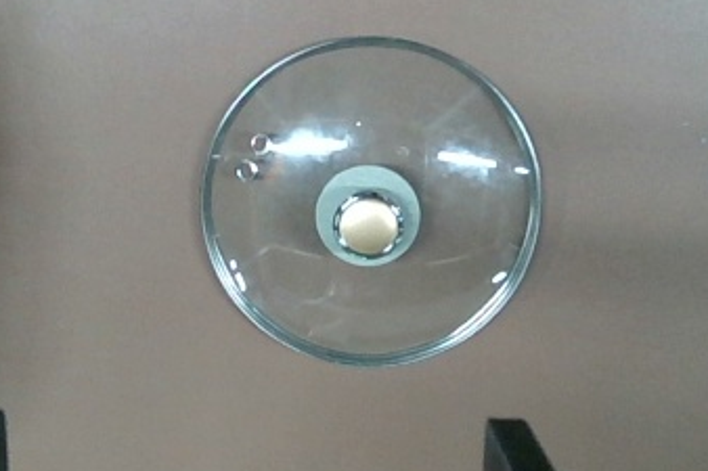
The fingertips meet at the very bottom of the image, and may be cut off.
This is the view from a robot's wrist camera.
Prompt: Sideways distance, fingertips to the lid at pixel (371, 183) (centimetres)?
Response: 6.0 cm right

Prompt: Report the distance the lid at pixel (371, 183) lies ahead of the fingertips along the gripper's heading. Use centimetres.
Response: 38.7 cm

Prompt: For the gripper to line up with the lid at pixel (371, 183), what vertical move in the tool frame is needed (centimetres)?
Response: 1.0 cm up

